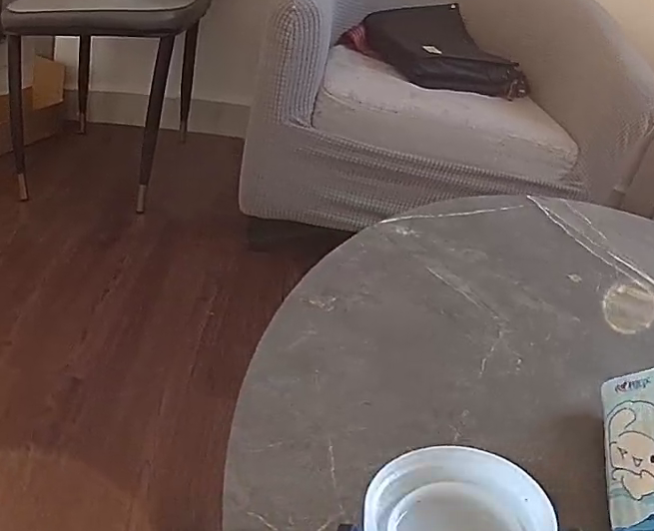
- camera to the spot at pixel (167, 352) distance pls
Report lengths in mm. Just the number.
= 947
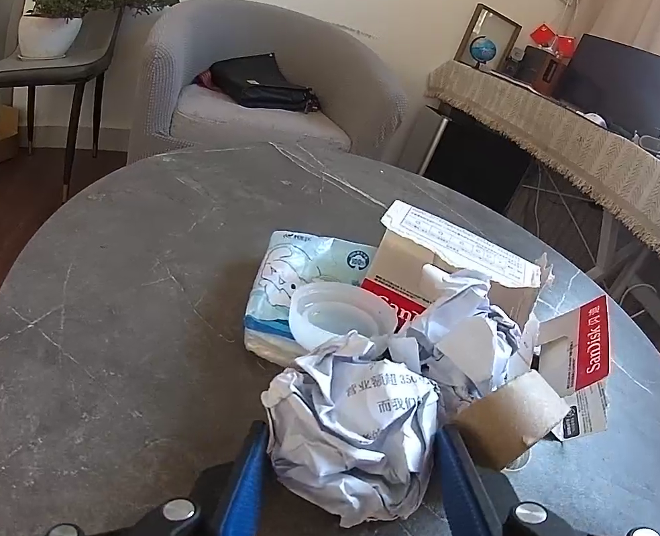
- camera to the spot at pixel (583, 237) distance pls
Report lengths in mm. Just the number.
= 1337
